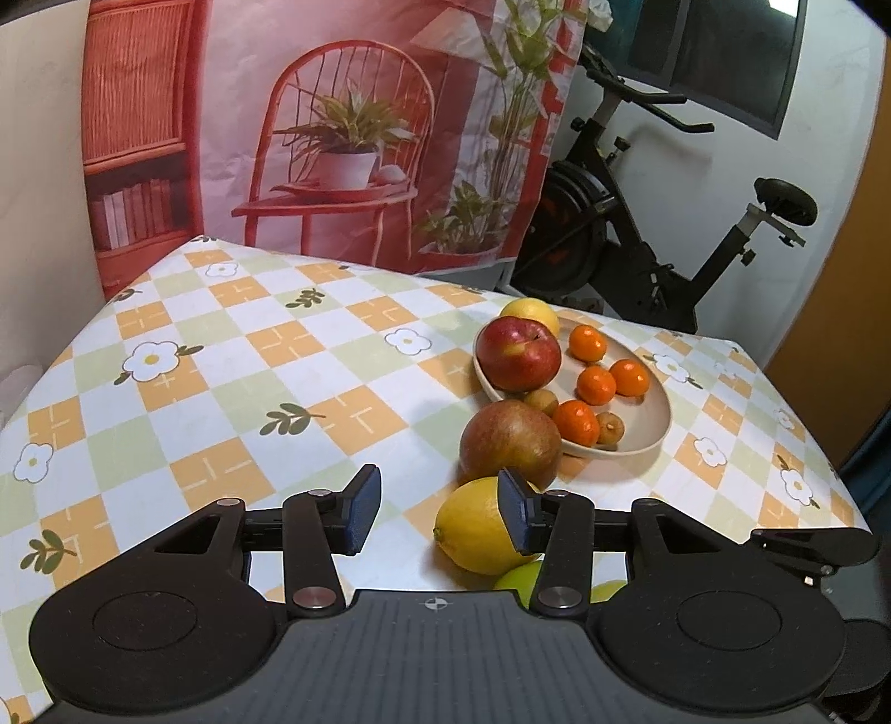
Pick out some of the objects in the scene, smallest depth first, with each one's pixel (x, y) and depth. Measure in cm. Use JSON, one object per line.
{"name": "yellow lemon", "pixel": [470, 528], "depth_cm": 19.7}
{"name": "reddish brown round fruit", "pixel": [513, 434], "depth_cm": 23.6}
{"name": "small orange fruit", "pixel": [576, 422], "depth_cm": 28.8}
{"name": "small brown fruit", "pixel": [612, 427], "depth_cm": 30.4}
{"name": "red apple", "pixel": [515, 355], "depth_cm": 30.9}
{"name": "small brown fruit", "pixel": [544, 400], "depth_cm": 31.4}
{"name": "small orange fruit", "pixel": [596, 385], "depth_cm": 34.2}
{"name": "white plate", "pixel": [647, 421], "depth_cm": 34.6}
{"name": "small orange fruit", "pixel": [632, 378], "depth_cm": 36.6}
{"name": "yellow lemon", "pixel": [532, 308], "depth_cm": 36.7}
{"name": "small orange fruit", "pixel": [586, 344], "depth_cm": 39.3}
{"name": "black exercise bike", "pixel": [582, 231], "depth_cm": 125.1}

